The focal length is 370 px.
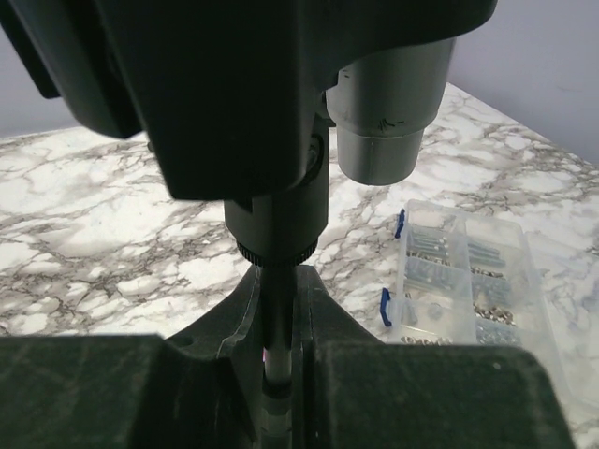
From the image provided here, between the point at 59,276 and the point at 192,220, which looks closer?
the point at 59,276

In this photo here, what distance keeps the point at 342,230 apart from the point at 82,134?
0.416 meters

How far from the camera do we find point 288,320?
0.114 m

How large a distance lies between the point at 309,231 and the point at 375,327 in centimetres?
27.8

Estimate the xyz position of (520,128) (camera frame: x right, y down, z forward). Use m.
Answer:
(0.418, -0.192, 0.693)

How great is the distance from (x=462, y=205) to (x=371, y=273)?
19.6 centimetres

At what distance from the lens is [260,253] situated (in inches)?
3.93

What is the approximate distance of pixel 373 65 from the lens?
86 millimetres

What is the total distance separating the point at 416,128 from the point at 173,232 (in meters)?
0.362

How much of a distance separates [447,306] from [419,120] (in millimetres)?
313

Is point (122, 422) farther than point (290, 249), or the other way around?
point (290, 249)

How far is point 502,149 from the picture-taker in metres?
0.625

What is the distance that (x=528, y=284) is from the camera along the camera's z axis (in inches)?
15.36

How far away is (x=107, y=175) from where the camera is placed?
47.9 centimetres

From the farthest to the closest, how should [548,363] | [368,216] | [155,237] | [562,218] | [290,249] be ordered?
[562,218] → [368,216] → [155,237] → [548,363] → [290,249]

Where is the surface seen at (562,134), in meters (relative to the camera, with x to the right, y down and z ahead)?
(0.485, -0.176, 0.674)

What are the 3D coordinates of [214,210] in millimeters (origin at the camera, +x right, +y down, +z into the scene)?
(-107, -23, 448)

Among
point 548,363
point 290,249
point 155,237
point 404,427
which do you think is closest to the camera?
point 404,427

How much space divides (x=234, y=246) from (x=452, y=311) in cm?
23.8

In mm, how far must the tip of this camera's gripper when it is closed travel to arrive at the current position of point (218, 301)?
225

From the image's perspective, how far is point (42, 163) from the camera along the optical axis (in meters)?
0.486

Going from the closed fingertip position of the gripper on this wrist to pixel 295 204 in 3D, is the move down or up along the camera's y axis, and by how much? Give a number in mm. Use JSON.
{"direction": "up", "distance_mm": 25}

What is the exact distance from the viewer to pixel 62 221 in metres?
0.412

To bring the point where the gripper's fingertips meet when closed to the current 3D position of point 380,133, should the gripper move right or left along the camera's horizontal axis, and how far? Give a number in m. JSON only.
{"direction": "right", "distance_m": 0.028}

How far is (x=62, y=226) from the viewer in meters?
0.405

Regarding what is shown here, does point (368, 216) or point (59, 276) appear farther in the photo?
point (368, 216)

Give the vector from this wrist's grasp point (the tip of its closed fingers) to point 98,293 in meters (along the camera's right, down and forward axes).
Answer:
(-0.189, 0.043, 0.200)
